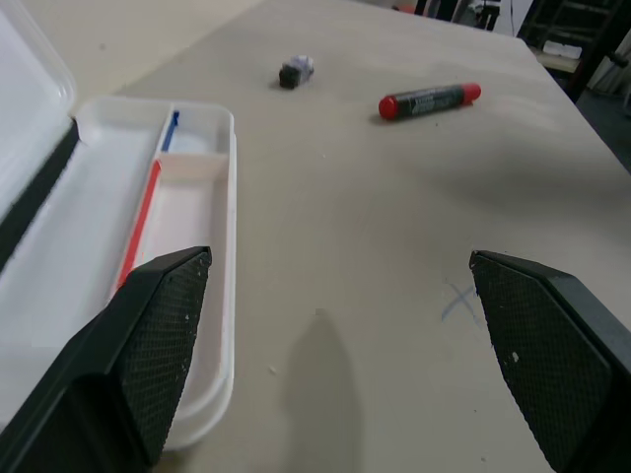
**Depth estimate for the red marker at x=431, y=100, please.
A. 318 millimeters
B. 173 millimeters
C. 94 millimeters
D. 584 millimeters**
A

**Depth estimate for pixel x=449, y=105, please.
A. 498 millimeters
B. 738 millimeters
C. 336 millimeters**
C

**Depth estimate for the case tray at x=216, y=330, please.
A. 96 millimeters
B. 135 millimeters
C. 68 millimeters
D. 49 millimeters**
B

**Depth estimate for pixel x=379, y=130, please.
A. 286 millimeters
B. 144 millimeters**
A

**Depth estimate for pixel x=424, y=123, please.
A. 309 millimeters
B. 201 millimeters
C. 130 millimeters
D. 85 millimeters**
A

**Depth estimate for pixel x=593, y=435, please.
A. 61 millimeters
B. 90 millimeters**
A

